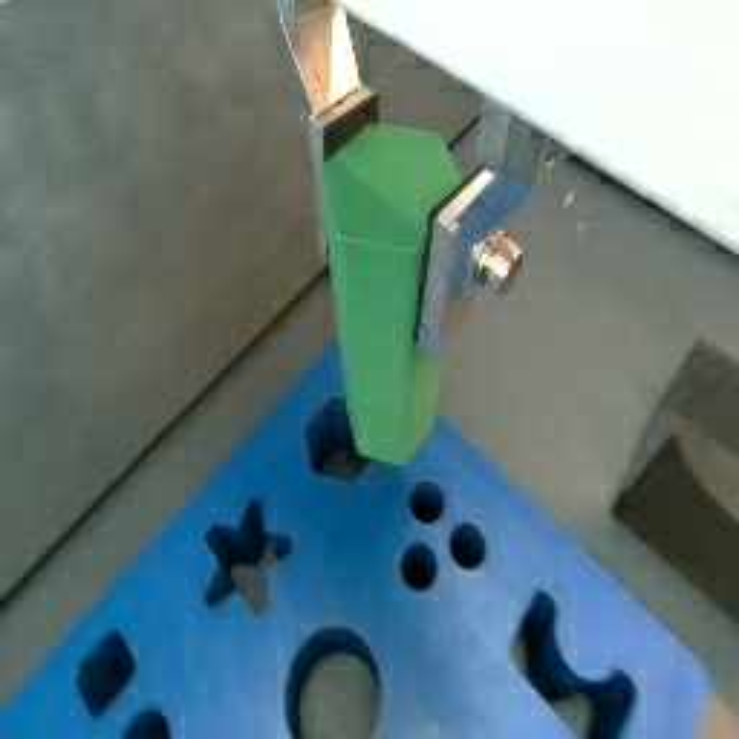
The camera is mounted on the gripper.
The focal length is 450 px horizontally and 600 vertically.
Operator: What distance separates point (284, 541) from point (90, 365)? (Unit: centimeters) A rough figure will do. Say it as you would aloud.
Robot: fifteen centimetres
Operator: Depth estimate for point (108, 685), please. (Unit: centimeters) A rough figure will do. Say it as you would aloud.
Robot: twenty-two centimetres
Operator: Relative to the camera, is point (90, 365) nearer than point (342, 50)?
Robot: no
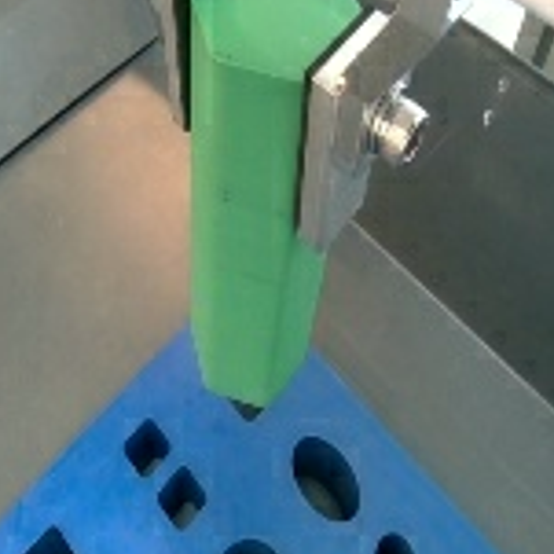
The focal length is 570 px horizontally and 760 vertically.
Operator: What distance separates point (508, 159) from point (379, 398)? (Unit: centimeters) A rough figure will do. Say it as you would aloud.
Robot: fifteen centimetres
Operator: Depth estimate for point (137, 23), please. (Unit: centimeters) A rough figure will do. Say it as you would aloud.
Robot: fifty-seven centimetres
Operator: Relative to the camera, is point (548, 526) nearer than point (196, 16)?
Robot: no
